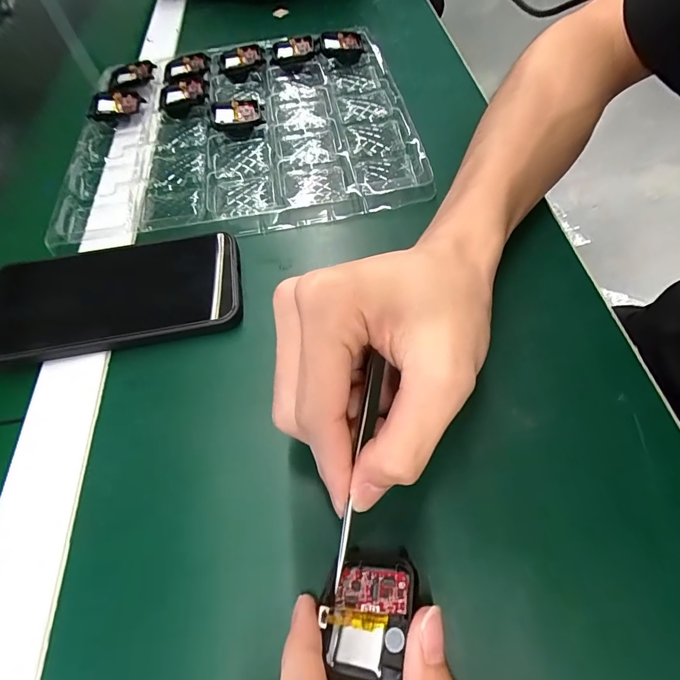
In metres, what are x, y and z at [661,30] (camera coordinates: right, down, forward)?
(0.219, -0.210, 0.268)

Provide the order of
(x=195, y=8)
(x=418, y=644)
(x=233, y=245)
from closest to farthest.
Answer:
(x=418, y=644), (x=233, y=245), (x=195, y=8)

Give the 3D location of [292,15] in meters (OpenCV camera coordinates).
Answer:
(-0.061, -0.419, 0.509)

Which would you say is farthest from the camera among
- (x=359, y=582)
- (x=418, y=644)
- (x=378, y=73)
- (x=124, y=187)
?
(x=378, y=73)

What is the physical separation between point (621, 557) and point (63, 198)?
1.362 feet

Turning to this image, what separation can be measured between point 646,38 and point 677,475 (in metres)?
0.291

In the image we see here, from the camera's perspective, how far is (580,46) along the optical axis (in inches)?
10.89

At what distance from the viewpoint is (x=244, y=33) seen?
1.899ft

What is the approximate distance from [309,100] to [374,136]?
3.36 inches

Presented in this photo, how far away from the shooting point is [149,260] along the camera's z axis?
27.4 cm

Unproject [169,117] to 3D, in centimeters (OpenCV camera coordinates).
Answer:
(-15.8, -20.6, 36.6)

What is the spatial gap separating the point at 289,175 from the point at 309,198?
0.040 metres

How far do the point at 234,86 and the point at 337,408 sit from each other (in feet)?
1.268

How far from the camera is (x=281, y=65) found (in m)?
0.390

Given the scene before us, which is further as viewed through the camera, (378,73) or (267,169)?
(378,73)

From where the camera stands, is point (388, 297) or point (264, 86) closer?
point (388, 297)

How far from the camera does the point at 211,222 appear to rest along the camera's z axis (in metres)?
0.279

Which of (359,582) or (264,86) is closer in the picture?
(359,582)

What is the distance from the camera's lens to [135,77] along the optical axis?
15.41 inches

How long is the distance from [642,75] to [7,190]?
96.4 centimetres

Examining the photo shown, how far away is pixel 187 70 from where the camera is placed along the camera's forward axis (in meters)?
0.402

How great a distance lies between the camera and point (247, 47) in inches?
15.76

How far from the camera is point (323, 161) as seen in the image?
321 millimetres
